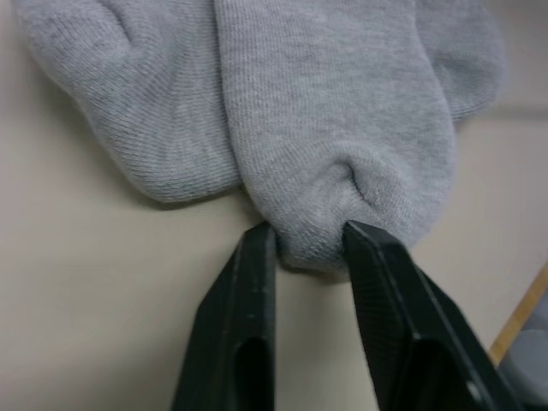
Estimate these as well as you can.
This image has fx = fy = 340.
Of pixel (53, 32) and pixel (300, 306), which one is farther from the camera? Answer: Pixel (300, 306), I'd say.
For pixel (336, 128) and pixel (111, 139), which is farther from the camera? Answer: Farther: pixel (336, 128)
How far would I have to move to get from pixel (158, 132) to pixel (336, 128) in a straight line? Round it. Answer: About 5 cm apart.
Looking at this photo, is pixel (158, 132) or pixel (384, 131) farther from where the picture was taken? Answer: Pixel (384, 131) sits farther back.
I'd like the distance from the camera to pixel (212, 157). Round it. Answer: About 9 cm from the camera.
